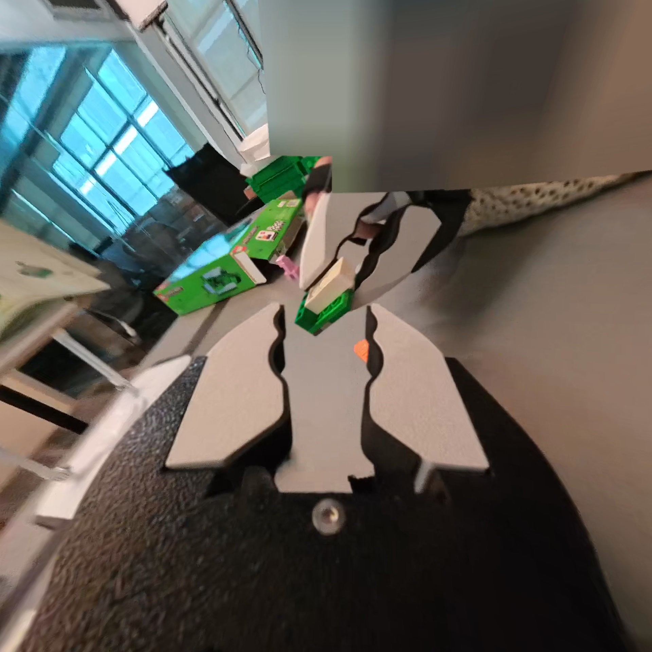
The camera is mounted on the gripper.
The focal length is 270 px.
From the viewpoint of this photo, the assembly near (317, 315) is 6.3 inches away.
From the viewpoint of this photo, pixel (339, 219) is 6.1 inches away.
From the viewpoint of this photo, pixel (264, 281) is 18.8 inches away.
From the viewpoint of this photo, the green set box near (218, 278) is 20.3 inches away.
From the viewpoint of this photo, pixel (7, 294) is 11.4 inches away.
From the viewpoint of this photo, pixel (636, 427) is 4.8 inches away.
